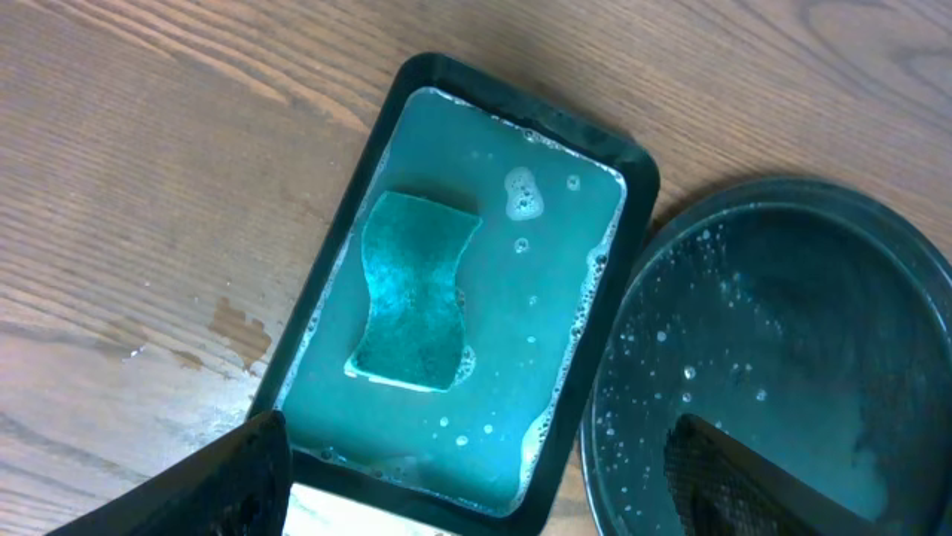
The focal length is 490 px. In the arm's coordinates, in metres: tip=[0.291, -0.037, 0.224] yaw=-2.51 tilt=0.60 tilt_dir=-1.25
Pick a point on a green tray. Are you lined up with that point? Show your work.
Green tray: at (640, 157)
Spot straight below the gripper: (406, 358)
Error right in the picture ≈ 0.155 m
Error up in the picture ≈ 0.137 m
Picture right, in the arm's axes = (cos(yaw), sin(yaw)) = (cos(-2.51), sin(-2.51)) = (-0.807, -0.590)
Picture up, in the arm's axes = (-sin(yaw), cos(yaw)) = (0.590, -0.807)
Move = error right × picture right + error up × picture up = 0.155 × (-0.807, -0.590) + 0.137 × (0.590, -0.807) = (-0.044, -0.202) m
New position = tip + move = (0.291, -0.037) + (-0.044, -0.202) = (0.247, -0.239) m
Length of the move = √((-0.044)² + (-0.202)²) = 0.207 m
Lined up (within 0.02 m)? 0.207 ≥ 0.02, so no
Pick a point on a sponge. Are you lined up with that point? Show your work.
Sponge: at (409, 291)
Spot straight below the gripper: (406, 358)
Error right in the picture ≈ 0.001 m
Error up in the picture ≈ 0.042 m
Picture right, in the arm's axes = (cos(yaw), sin(yaw)) = (cos(-2.51), sin(-2.51)) = (-0.807, -0.590)
Picture up, in the arm's axes = (-sin(yaw), cos(yaw)) = (0.590, -0.807)
Move = error right × picture right + error up × picture up = 0.001 × (-0.807, -0.590) + 0.042 × (0.590, -0.807) = (0.024, -0.034) m
New position = tip + move = (0.291, -0.037) + (0.024, -0.034) = (0.315, -0.071) m
Length of the move = √(0.024² + (-0.034)²) = 0.042 m
Lined up (within 0.02 m)? 0.042 ≥ 0.02, so no
